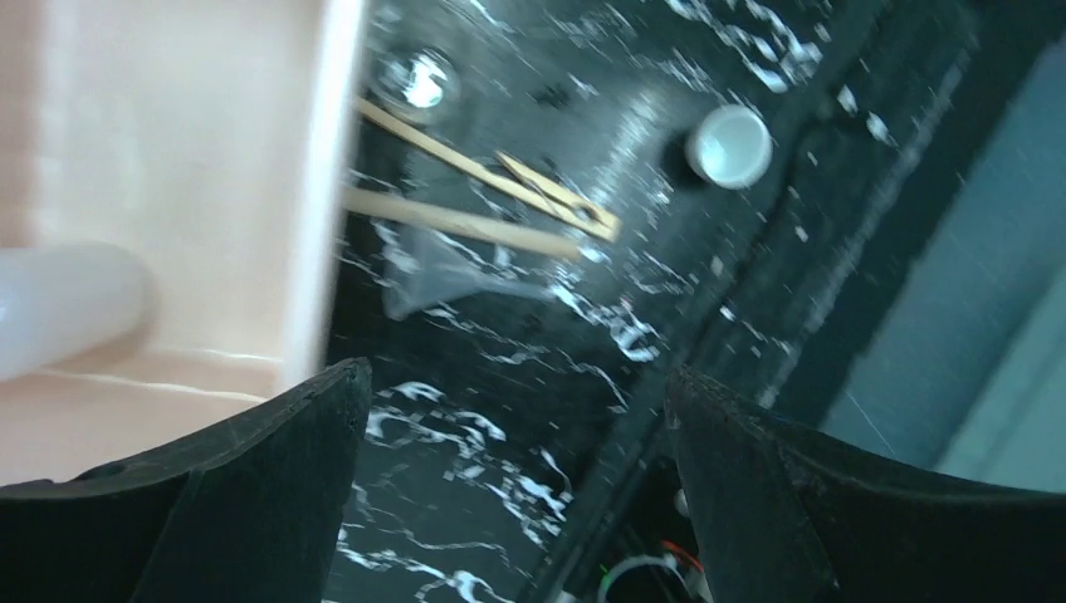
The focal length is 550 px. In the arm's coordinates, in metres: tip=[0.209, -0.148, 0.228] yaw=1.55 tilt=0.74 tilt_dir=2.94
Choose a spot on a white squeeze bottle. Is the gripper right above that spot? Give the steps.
White squeeze bottle: at (76, 288)
Where the gripper would land: (466, 285)
Error right in the image ≈ -0.202 m
Error up in the image ≈ 0.009 m
Image right, in the arm's axes = (cos(yaw), sin(yaw)) = (cos(1.55), sin(1.55)) = (0.021, 1.000)
Image up, in the arm's axes = (-sin(yaw), cos(yaw)) = (-1.000, 0.021)
Move = error right × image right + error up × image up = -0.202 × (0.021, 1.000) + 0.009 × (-1.000, 0.021) = (-0.013, -0.202) m
New position = tip + move = (0.209, -0.148) + (-0.013, -0.202) = (0.196, -0.350) m
Distance to move = √((-0.013)² + (-0.202)²) = 0.202 m
Lined up (within 0.02 m)? 0.202 ≥ 0.02, so no
